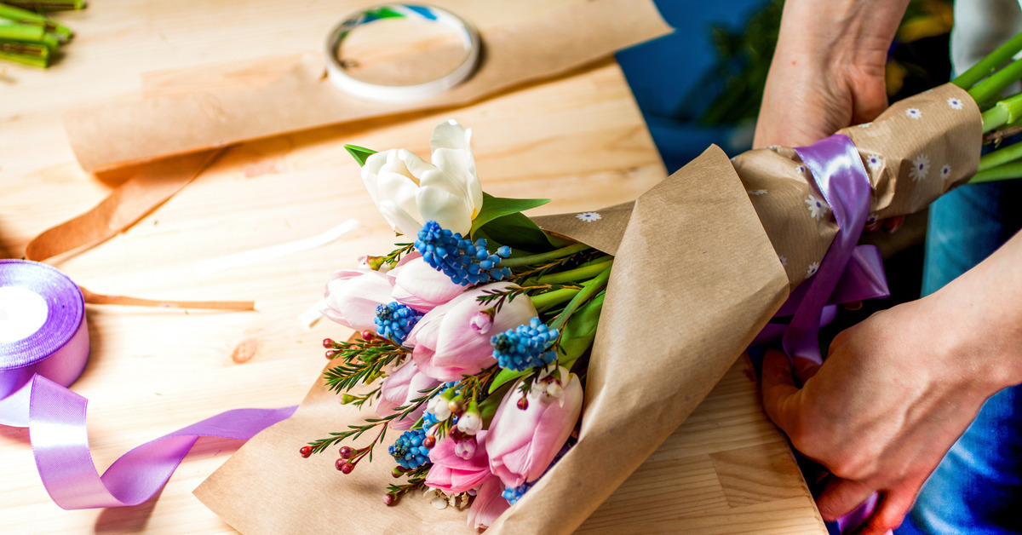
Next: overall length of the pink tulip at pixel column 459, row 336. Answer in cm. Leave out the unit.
6.1
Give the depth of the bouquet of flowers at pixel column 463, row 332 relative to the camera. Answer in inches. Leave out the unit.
14.8
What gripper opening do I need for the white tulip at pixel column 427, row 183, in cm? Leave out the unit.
5.1
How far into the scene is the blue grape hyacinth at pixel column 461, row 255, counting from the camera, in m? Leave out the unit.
0.380
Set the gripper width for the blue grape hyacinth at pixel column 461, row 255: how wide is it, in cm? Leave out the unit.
2.0
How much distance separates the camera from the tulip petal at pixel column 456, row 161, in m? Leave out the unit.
0.394
